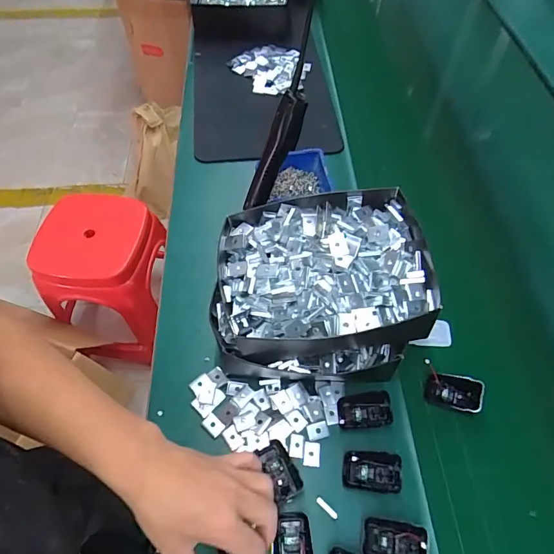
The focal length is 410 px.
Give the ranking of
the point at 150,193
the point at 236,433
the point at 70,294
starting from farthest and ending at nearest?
the point at 150,193, the point at 70,294, the point at 236,433

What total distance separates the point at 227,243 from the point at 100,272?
0.599 meters

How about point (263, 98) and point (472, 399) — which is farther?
point (263, 98)

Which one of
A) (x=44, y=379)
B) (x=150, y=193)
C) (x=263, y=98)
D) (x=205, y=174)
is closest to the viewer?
(x=44, y=379)

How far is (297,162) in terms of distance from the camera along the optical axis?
754 mm

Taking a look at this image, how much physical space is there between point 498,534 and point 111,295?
920 mm

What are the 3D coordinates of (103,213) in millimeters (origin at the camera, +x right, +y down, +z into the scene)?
(-469, -171, 1099)

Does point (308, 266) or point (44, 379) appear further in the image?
point (308, 266)

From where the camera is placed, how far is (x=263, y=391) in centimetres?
55.7

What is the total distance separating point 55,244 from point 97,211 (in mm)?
136

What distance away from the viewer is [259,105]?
0.939 m

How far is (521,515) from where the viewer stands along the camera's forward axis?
0.493m

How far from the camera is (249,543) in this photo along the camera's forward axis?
0.331 metres

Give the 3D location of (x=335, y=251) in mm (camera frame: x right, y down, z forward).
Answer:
(74, -32, 509)

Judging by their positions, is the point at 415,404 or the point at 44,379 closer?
the point at 44,379

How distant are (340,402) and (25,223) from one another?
165.2 centimetres

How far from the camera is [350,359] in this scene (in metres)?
0.537

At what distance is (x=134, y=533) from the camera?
1.283ft

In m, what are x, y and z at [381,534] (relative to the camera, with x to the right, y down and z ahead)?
(0.118, 0.292, 0.460)

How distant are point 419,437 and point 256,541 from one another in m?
0.301

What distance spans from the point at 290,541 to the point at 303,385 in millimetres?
179

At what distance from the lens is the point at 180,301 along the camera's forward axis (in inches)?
25.93

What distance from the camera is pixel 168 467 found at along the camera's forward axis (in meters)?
0.334
